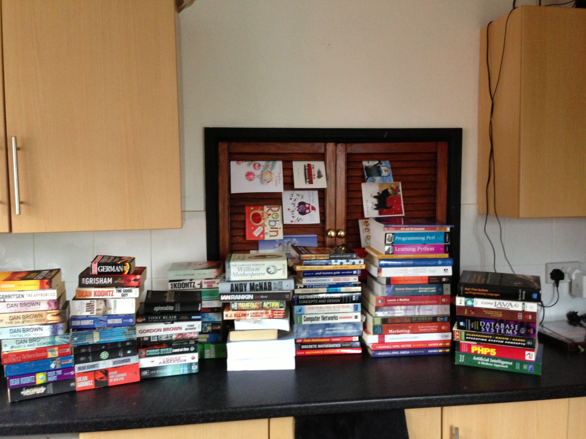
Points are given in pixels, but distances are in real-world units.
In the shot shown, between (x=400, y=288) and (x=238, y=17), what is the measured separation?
121 centimetres

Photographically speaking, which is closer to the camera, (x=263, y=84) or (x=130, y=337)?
(x=130, y=337)

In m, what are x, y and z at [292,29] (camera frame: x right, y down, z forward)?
(0.00, -0.75, 1.71)

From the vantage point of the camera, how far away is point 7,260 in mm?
1652

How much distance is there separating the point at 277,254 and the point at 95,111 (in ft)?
2.53

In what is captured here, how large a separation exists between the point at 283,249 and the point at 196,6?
3.32 ft

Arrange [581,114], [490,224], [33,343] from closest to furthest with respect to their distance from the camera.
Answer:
[33,343] < [581,114] < [490,224]

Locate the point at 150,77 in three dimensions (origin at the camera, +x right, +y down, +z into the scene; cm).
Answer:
(-44, -43, 132)

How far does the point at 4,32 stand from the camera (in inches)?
48.8

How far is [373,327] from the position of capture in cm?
158

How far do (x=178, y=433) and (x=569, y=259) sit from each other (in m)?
1.79

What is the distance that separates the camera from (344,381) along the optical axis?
140 centimetres

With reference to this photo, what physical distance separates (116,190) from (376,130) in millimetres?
1023

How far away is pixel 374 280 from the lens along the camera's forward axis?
5.41ft

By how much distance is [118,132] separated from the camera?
51.8 inches

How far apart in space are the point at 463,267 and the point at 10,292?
1.70 m

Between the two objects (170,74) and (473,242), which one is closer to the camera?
(170,74)

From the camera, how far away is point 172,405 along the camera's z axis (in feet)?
4.12

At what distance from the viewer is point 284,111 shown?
68.3 inches

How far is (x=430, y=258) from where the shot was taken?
1601 mm

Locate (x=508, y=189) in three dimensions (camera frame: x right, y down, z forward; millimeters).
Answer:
(823, -116, 1647)

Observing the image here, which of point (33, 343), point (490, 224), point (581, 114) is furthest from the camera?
point (490, 224)
